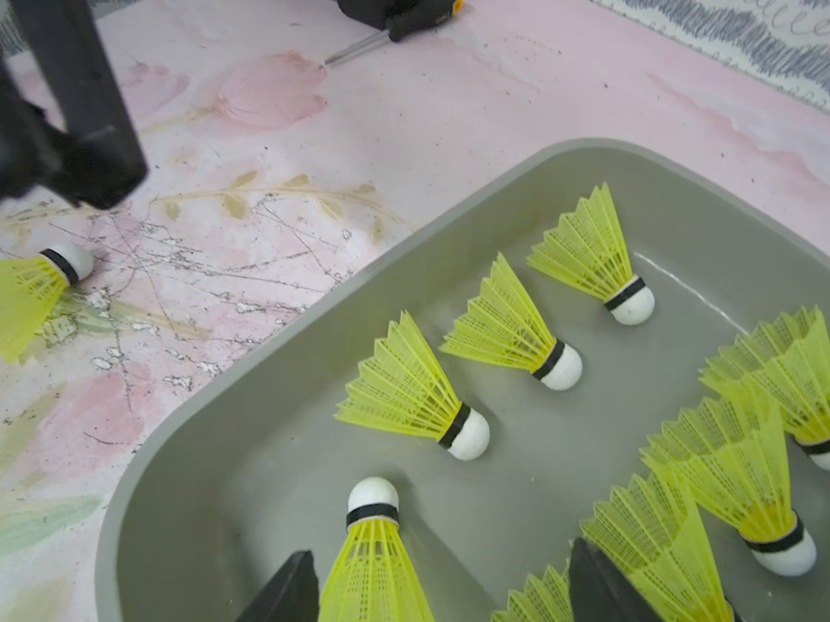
Prompt: Looking at the gripper, is the shallow grey plastic storage box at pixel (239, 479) off to its left or its right?
Response: Left

Prompt: how far is the shallow grey plastic storage box in front of gripper along the direction its pointing
Response: Around 102mm

